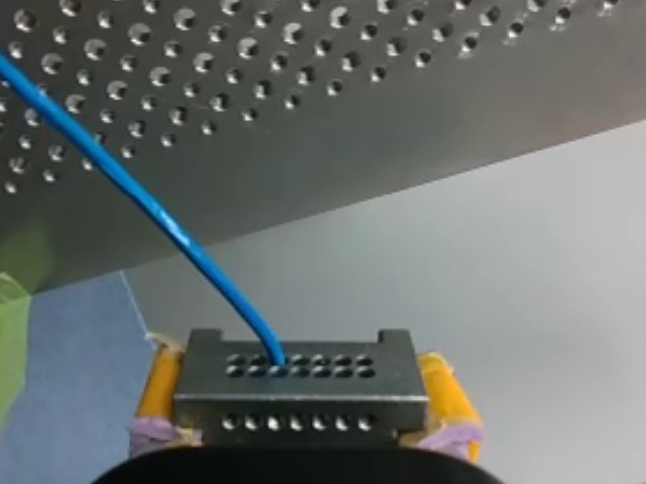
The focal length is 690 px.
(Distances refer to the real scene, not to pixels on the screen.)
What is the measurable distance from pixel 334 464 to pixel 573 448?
26.72 inches

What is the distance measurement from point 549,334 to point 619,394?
9.3 cm

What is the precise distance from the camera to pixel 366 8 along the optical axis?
293 mm

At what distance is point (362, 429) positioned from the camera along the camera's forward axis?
122 mm

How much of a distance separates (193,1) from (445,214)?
1.513ft

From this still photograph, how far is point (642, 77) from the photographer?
0.330 m

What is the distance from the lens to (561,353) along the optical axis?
72.0 cm

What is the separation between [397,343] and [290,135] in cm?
20.7

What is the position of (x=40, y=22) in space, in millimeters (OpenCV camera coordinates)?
(-114, -89, 281)

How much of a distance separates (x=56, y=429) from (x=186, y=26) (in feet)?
1.280

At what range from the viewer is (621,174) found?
68.4 centimetres

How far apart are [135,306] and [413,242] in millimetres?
294

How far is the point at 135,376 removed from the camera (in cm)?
55.8

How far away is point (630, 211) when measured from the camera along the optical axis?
0.696m

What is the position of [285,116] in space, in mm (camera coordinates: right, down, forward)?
(-17, -57, 322)

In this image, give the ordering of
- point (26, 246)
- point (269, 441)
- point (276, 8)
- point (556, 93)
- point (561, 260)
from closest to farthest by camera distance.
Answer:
point (269, 441)
point (276, 8)
point (556, 93)
point (26, 246)
point (561, 260)

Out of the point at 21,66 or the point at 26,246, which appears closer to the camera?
the point at 21,66

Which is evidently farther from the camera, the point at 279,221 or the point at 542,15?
the point at 279,221

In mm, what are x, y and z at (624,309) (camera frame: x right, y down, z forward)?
(302, 68, 716)

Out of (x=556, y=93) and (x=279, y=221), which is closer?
(x=556, y=93)

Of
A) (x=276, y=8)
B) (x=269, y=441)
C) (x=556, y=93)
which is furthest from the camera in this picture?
(x=556, y=93)

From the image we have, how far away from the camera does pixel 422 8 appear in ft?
0.970

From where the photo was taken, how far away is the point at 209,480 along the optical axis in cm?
8.7
